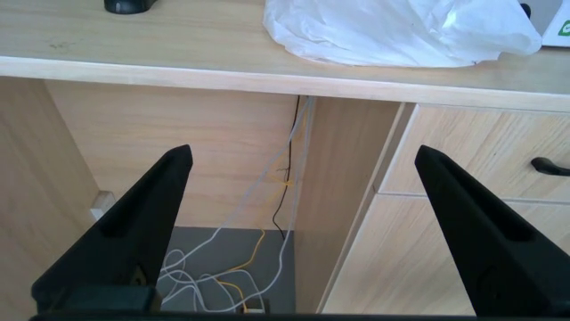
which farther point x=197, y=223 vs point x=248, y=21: Point x=197, y=223.
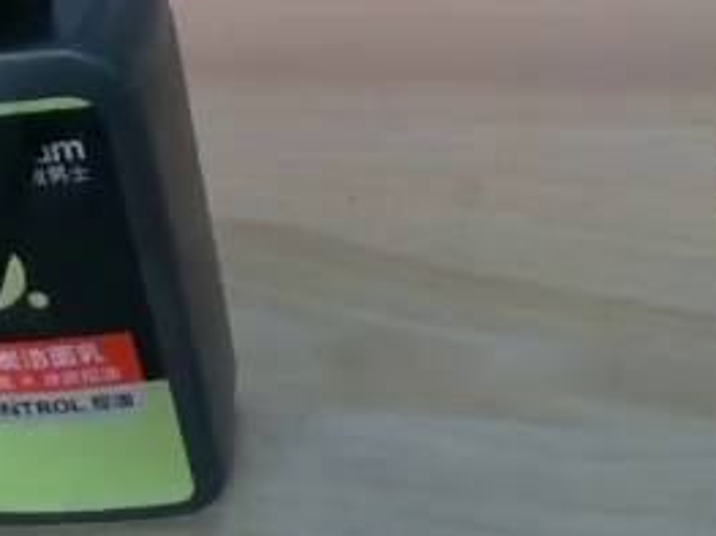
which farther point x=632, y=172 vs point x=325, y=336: Point x=632, y=172.
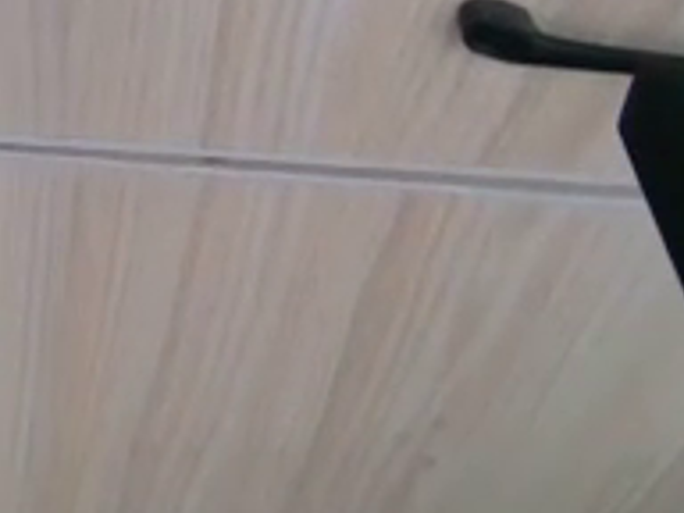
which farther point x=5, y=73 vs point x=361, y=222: Point x=361, y=222.
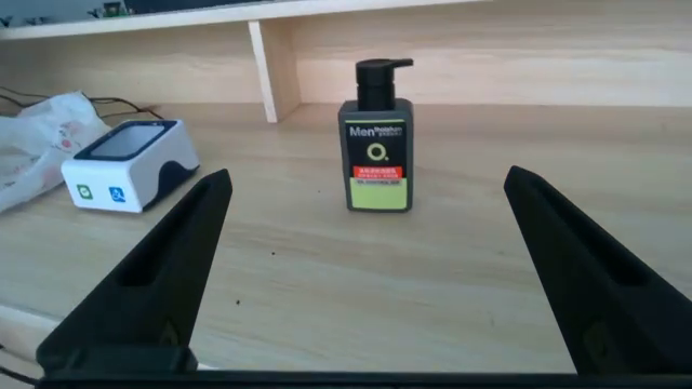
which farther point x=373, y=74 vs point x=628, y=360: Point x=373, y=74.
